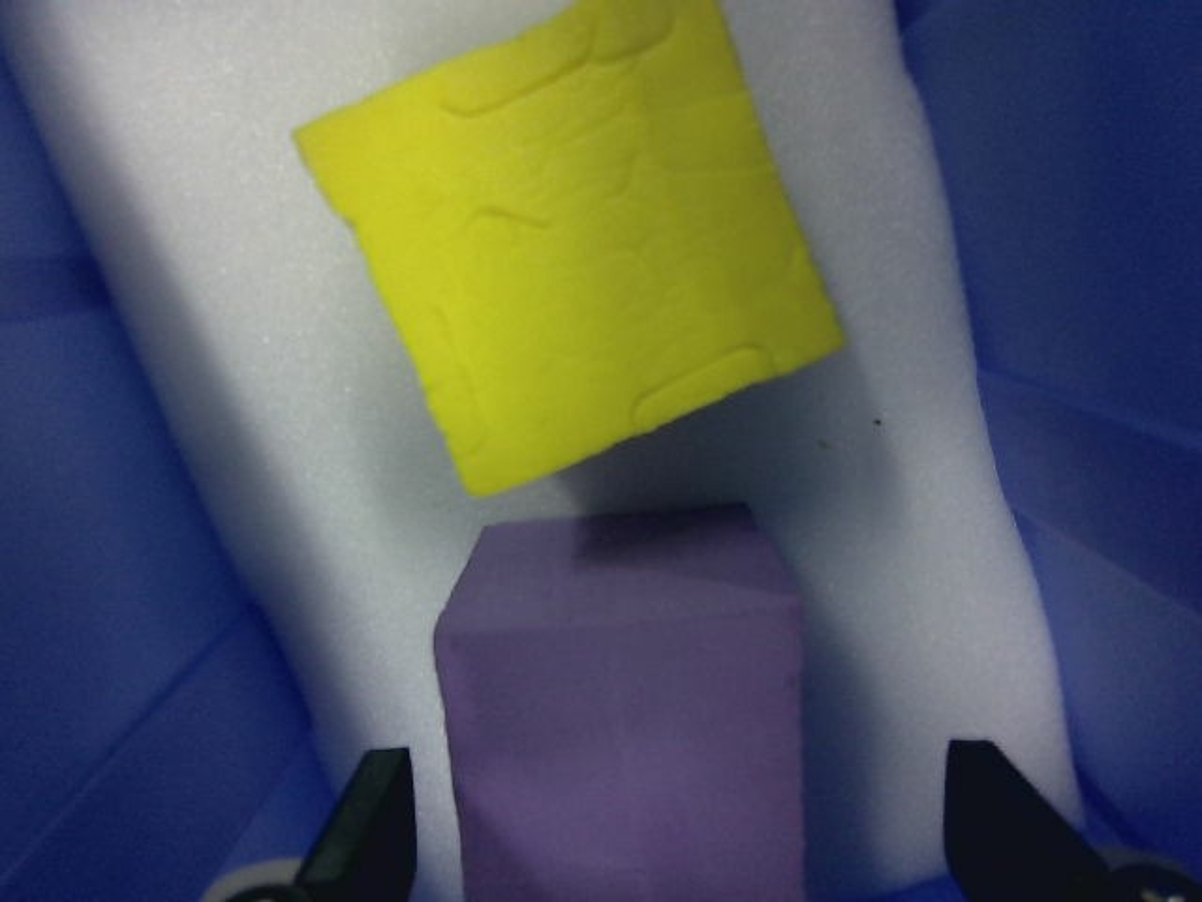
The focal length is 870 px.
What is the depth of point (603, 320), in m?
0.125
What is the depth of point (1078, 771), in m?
0.209
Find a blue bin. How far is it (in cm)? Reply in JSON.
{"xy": [160, 769], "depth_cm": 15.5}
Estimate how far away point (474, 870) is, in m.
0.147
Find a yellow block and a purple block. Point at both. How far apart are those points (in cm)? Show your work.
Yellow block: at (560, 198), depth ~ 12.2 cm
Purple block: at (620, 653), depth ~ 13.8 cm
Gap across the image ~ 6.8 cm
Depth gap = 13.8 - 12.2 = 1.6 cm
Straight-line distance = sqrt(gap across the image**2 + depth gap**2) = sqrt(6.8**2 + 1.6**2) = 7.0 cm
